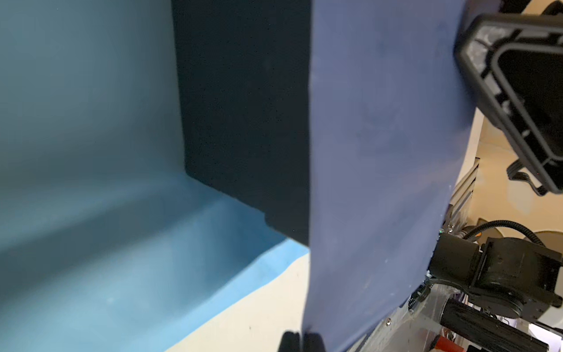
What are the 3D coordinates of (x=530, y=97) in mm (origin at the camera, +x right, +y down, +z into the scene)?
(108, -32, 120)

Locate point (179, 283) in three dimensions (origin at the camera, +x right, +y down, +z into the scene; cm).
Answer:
(-4.4, 4.5, 13.3)

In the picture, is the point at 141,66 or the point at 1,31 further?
the point at 141,66

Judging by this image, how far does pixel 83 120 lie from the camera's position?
90 mm

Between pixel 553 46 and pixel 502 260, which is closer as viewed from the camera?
pixel 553 46

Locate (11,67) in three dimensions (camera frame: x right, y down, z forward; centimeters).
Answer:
(-6.4, -2.4, 7.7)

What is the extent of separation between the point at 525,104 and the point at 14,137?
18.0 centimetres

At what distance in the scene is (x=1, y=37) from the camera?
0.07 metres

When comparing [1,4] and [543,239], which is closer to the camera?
[1,4]

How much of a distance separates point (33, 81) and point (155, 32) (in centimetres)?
3.4

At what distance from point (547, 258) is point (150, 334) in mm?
416

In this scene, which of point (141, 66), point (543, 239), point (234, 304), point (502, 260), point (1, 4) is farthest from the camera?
point (543, 239)

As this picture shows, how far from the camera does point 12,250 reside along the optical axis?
0.09m

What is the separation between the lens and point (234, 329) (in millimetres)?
165

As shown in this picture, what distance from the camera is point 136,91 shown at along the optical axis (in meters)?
0.10

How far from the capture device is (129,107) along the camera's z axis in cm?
9.6

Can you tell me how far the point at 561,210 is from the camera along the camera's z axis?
0.55 metres

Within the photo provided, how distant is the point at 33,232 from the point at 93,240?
0.053 ft

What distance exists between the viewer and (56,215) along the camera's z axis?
94 mm

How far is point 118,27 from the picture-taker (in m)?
0.09

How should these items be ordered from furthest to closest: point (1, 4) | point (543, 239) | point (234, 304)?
point (543, 239), point (234, 304), point (1, 4)

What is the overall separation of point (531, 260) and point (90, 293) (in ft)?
1.40

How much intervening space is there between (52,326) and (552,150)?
0.641 ft
